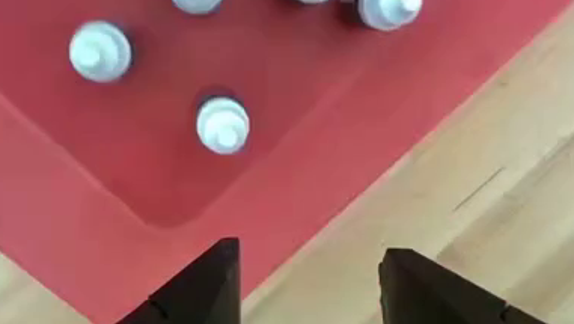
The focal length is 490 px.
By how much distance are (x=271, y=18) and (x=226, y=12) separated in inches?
0.70

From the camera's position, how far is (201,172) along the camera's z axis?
0.650ft

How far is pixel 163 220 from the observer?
0.20 m

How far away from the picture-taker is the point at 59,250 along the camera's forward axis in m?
0.19

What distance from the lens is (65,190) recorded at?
0.610 feet

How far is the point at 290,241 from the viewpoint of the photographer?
0.709 ft

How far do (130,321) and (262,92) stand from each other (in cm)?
14.1

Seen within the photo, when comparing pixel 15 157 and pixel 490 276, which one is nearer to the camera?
pixel 15 157

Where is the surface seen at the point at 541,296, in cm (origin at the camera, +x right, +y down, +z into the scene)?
(13.3, 7.0, 25.6)

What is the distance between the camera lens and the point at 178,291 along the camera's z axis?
75 mm

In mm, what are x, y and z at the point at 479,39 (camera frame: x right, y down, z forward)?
(83, -53, 215)

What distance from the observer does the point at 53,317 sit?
0.20 metres

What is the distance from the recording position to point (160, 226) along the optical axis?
19.9 cm

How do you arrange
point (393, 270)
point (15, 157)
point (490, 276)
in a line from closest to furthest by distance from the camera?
point (393, 270) < point (15, 157) < point (490, 276)

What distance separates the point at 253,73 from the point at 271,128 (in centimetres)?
2.4

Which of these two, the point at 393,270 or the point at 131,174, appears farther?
the point at 131,174

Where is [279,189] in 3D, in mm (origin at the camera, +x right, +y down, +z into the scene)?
(-3, 12, 208)

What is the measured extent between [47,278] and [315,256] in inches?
4.47

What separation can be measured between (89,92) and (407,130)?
0.13 metres

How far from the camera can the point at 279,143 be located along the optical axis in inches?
8.03

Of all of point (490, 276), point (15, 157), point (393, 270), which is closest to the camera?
point (393, 270)

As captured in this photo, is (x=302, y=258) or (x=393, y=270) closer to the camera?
(x=393, y=270)

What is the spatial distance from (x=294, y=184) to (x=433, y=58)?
3.16 inches
